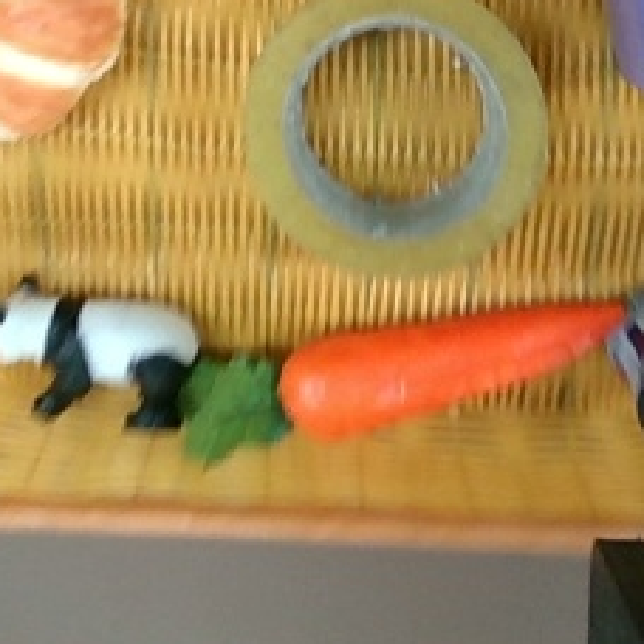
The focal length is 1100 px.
Question: To put a marker next to the croissant on the side farthest from the carrot, should it go on the right or left of the croissant in the photo?
Answer: Left

Question: Is a leftward move in the image the correct choice for getting from the croissant to the tape?
Answer: No

Question: If the picture were gradually cropped from its left side, which of the tape or the panda toy would survive longer?
Answer: The tape

Question: Scanning this photo from top to bottom, which of the panda toy or the croissant do you reach last?
Answer: The panda toy

Question: Working rightmost-first in the camera view, which should be grasped before the other, the panda toy or the carrot?
Answer: The carrot

